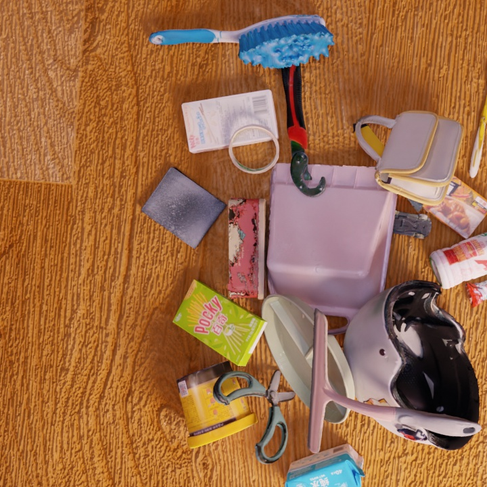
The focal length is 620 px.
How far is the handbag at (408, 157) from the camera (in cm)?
101.2
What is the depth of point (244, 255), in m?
1.006
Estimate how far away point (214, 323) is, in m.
1.038
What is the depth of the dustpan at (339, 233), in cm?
106.6
